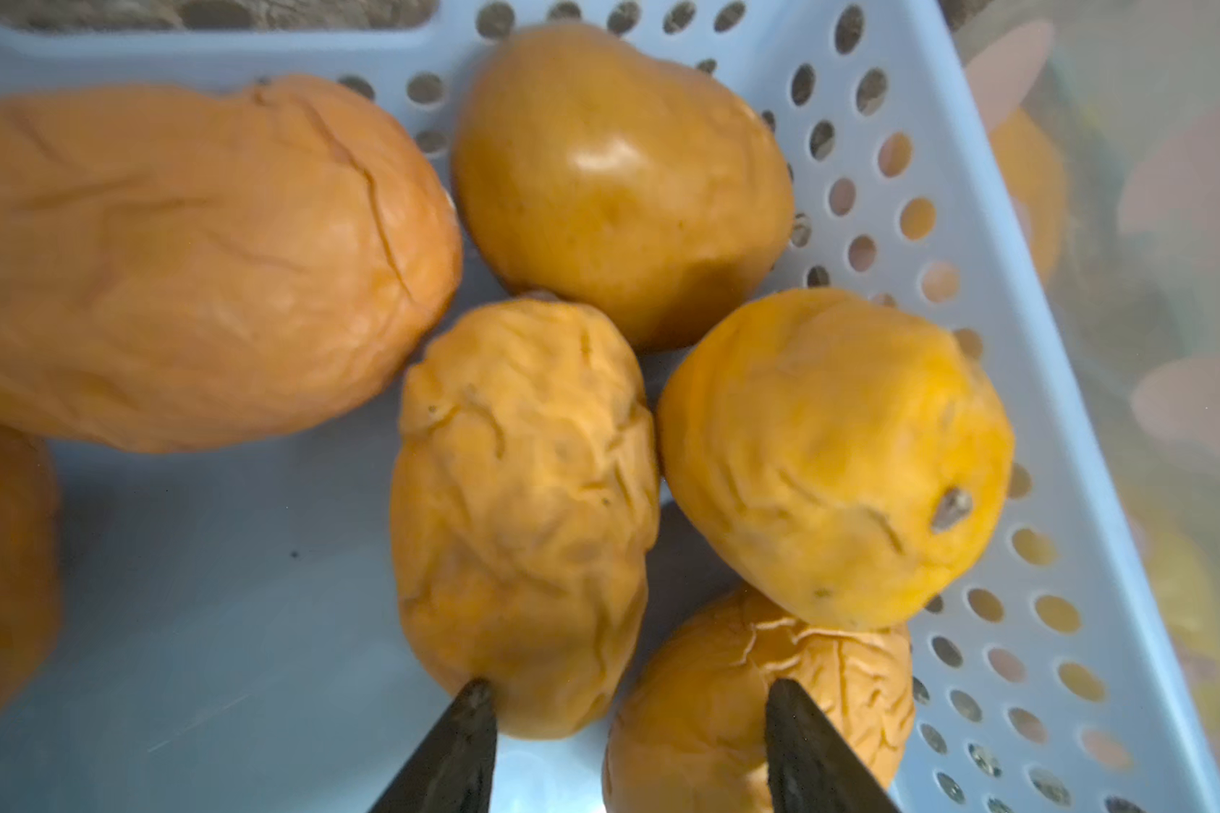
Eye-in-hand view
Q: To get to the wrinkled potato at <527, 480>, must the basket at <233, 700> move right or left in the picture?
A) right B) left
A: A
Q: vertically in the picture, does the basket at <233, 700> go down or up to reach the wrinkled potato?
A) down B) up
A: B
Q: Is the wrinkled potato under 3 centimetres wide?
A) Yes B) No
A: B
